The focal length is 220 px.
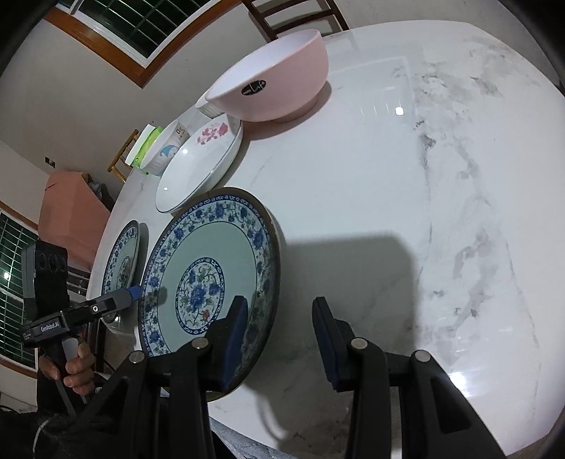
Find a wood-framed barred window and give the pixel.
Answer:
(141, 31)

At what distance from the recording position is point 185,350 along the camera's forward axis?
2.86 inches

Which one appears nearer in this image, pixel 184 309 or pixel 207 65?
pixel 184 309

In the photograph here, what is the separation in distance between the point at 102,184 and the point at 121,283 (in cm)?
244.0

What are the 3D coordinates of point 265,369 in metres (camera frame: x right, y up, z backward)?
(-0.009, -0.087, -0.132)

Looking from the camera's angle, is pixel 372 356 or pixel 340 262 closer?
pixel 372 356

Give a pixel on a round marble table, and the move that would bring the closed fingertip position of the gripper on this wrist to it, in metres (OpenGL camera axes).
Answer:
[405,184], offset (0.087, 0.078, 0.001)

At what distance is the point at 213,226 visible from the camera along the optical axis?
0.680 feet

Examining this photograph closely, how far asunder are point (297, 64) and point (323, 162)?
95 millimetres

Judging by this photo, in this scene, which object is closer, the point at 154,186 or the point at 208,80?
the point at 154,186

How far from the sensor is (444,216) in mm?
106

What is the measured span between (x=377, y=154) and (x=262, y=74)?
4.57 inches

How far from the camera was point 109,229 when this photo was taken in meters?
0.58

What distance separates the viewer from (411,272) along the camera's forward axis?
108mm

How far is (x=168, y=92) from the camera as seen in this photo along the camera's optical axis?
986 mm

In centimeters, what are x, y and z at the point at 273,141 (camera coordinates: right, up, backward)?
(-0.7, 11.8, -22.8)

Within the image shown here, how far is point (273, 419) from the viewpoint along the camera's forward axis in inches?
4.44

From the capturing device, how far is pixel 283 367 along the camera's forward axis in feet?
0.41

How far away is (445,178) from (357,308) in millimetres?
108
